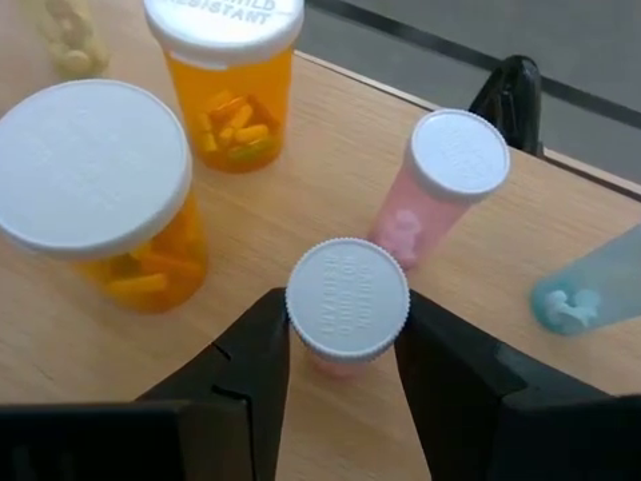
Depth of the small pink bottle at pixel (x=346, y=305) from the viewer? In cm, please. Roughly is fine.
Maybe 9cm.
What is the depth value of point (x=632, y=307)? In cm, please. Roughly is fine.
The camera is 13cm from point (x=632, y=307).
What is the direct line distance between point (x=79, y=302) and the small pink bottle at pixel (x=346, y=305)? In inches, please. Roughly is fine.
Looks like 4in.
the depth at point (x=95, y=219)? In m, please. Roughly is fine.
Around 0.09m.
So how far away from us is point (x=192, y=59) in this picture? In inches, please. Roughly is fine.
About 5in from the camera.
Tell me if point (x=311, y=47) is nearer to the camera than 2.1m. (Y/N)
Y.
